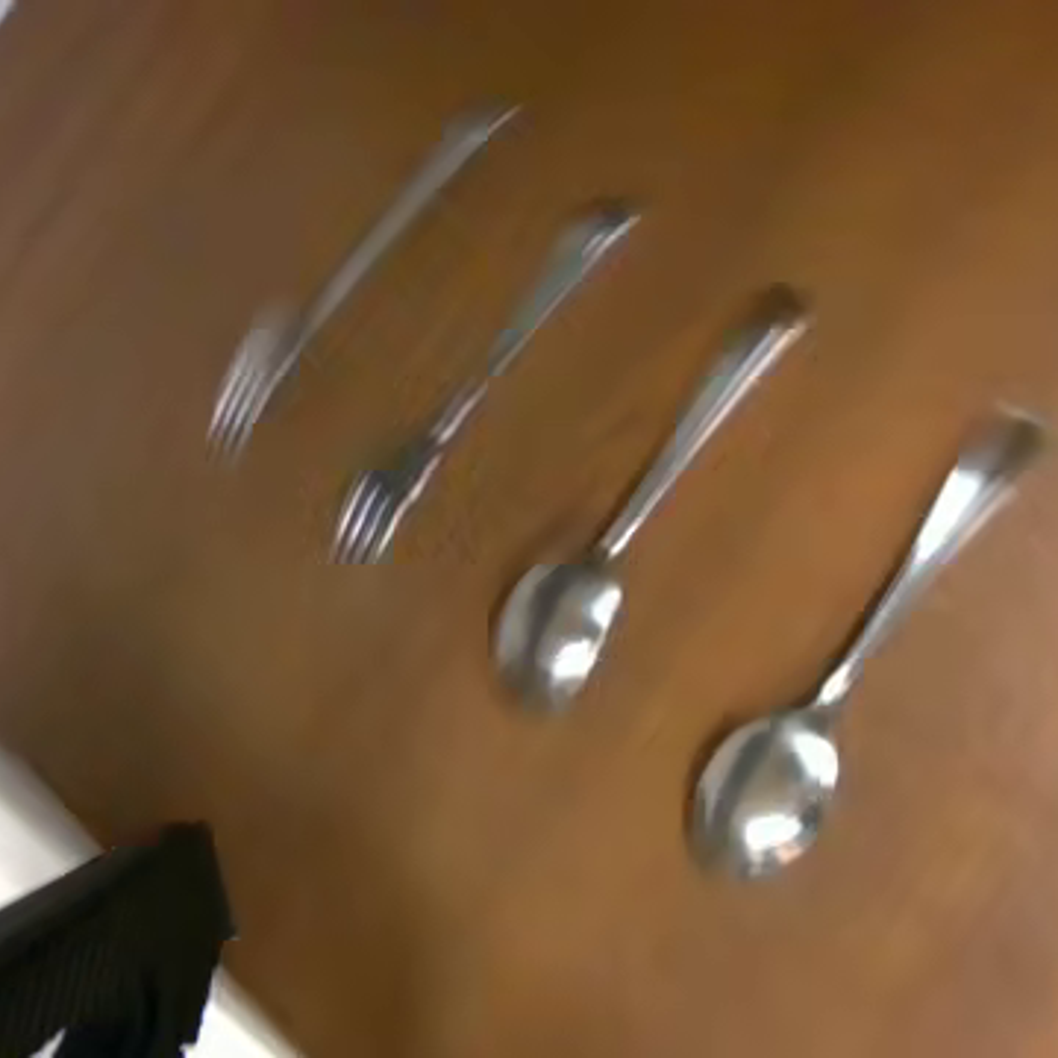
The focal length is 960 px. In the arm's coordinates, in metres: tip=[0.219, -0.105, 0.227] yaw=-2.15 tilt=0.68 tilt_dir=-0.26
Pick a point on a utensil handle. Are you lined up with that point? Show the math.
Utensil handle: at (777, 324)
Going straight down, the gripper lands at: (841, 772)
Offset right in the picture ≈ -0.019 m
Offset up in the picture ≈ 0.162 m
Picture right, in the arm's axes = (cos(yaw), sin(yaw)) = (cos(-2.15), sin(-2.15)) = (-0.547, -0.837)
Picture up, in the arm's axes = (-sin(yaw), cos(yaw)) = (0.837, -0.547)
Move = offset right × picture right + offset up × picture up = -0.019 × (-0.547, -0.837) + 0.162 × (0.837, -0.547) = (0.146, -0.073) m
Target = tip + move = (0.219, -0.105) + (0.146, -0.073) = (0.365, -0.178) m
Length of the move = √(0.146² + (-0.073)²) = 0.163 m
Lined up (within 0.02 m)? 0.163 ≥ 0.02, so no
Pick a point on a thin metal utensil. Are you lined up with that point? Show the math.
Thin metal utensil: at (280, 333)
Going straight down, the gripper lands at: (841, 772)
Offset right in the picture ≈ -0.232 m
Offset up in the picture ≈ 0.178 m
Picture right, in the arm's axes = (cos(yaw), sin(yaw)) = (cos(-2.15), sin(-2.15)) = (-0.547, -0.837)
Picture up, in the arm's axes = (-sin(yaw), cos(yaw)) = (0.837, -0.547)
Move = offset right × picture right + offset up × picture up = -0.232 × (-0.547, -0.837) + 0.178 × (0.837, -0.547) = (0.276, 0.097) m
Target = tip + move = (0.219, -0.105) + (0.276, 0.097) = (0.495, -0.008) m
Length of the move = √(0.276² + 0.097²) = 0.293 m
Lined up (within 0.02 m)? 0.293 ≥ 0.02, so no
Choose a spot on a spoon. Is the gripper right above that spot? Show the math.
Spoon: at (568, 598)
Going straight down, the gripper lands at: (841, 772)
Offset right in the picture ≈ -0.098 m
Offset up in the picture ≈ 0.061 m
Picture right, in the arm's axes = (cos(yaw), sin(yaw)) = (cos(-2.15), sin(-2.15)) = (-0.547, -0.837)
Picture up, in the arm's axes = (-sin(yaw), cos(yaw)) = (0.837, -0.547)
Move = offset right × picture right + offset up × picture up = -0.098 × (-0.547, -0.837) + 0.061 × (0.837, -0.547) = (0.105, 0.049) m
Target = tip + move = (0.219, -0.105) + (0.105, 0.049) = (0.324, -0.056) m
Length of the move = √(0.105² + 0.049²) = 0.116 m
Lined up (within 0.02 m)? 0.116 ≥ 0.02, so no
